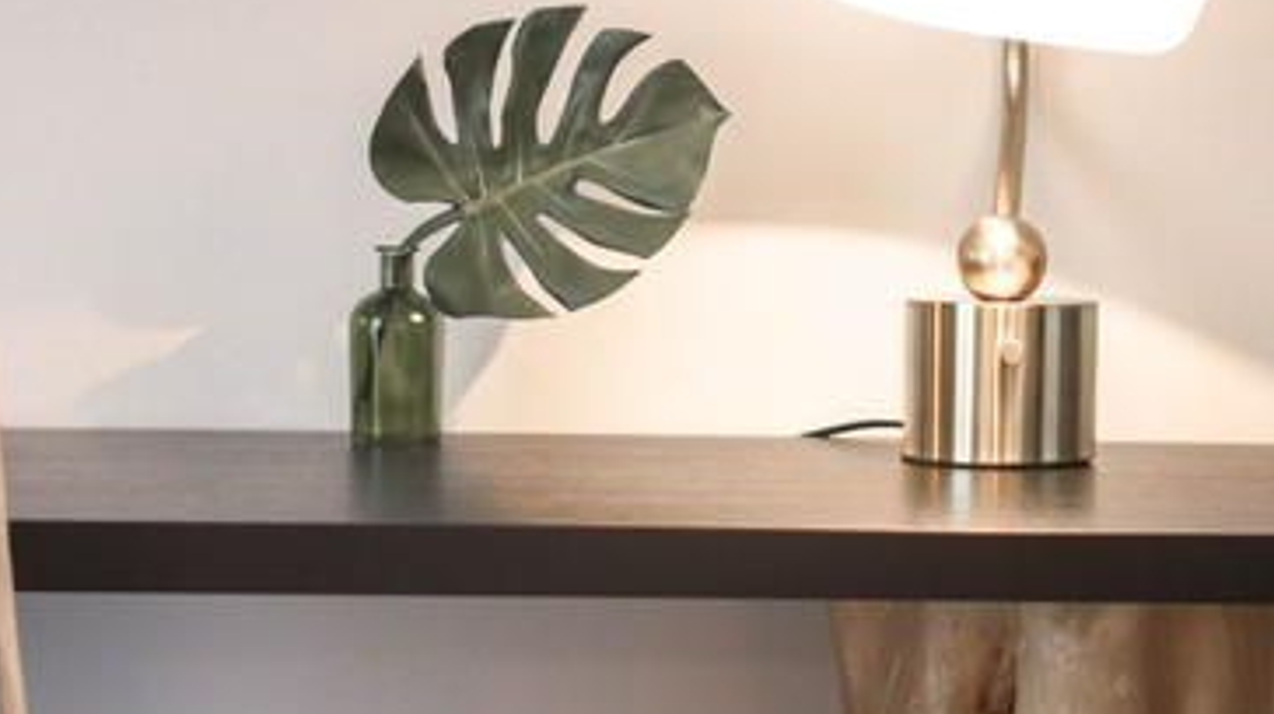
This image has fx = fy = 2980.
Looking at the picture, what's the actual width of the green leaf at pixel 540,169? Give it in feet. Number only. 0.6
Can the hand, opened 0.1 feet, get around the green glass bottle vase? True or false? False.
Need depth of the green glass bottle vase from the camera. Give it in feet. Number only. 6.1
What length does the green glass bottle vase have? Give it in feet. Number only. 0.4
